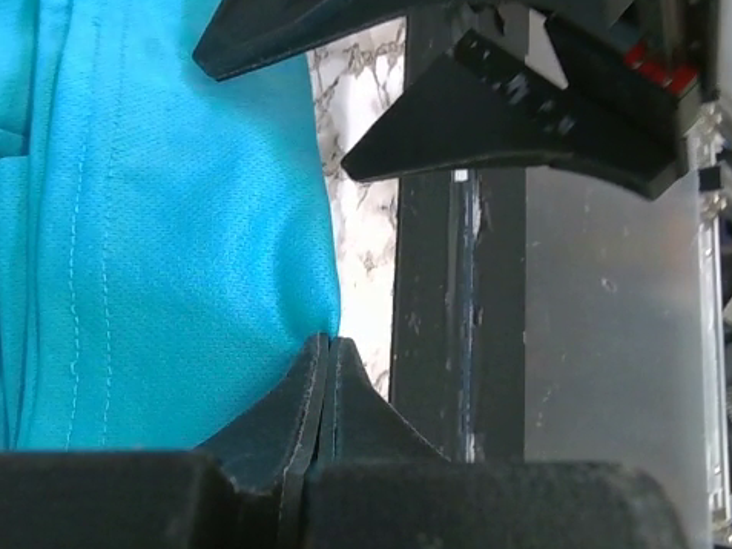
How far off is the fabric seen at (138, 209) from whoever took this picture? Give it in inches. Approximately 6.6 in.
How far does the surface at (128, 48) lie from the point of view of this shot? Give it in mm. Approximately 182 mm.
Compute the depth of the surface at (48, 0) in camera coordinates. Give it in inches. Approximately 7.0 in.
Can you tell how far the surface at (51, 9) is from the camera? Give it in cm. Approximately 17.8 cm.
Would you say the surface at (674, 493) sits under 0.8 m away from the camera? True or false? True.
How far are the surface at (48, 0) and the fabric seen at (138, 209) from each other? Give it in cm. Approximately 7.3 cm.
